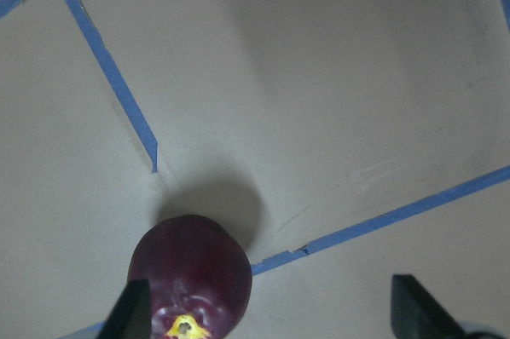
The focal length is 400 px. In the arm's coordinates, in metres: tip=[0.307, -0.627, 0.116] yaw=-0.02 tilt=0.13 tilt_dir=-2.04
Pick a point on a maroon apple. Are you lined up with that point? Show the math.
Maroon apple: at (196, 268)
Spot straight below the gripper: (265, 187)
Offset right in the picture: about -0.040 m
Offset up in the picture: about -0.029 m
Picture right, in the arm's axes = (cos(yaw), sin(yaw)) = (cos(-0.02), sin(-0.02)) = (1.000, -0.020)
Picture up, in the arm's axes = (-sin(yaw), cos(yaw)) = (0.020, 1.000)
Move = offset right * picture right + offset up * picture up = -0.040 * (1.000, -0.020) + (-0.029) * (0.020, 1.000) = (-0.041, -0.028) m
Goal = tip + move = (0.307, -0.627) + (-0.041, -0.028) = (0.266, -0.655) m
Length of the move = sqrt((-0.041)^2 + (-0.028)^2) = 0.050 m
Lined up (within 0.02 m)? 0.050 >= 0.02, so no
